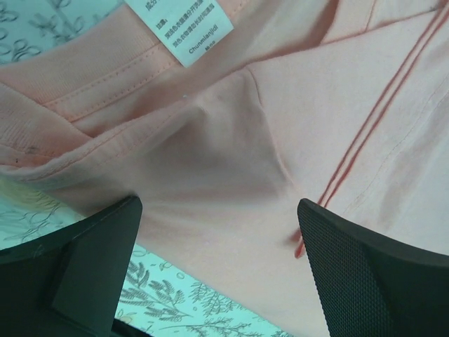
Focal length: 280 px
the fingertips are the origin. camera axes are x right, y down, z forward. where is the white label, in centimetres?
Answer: (-1.1, -7.7, -3.7)
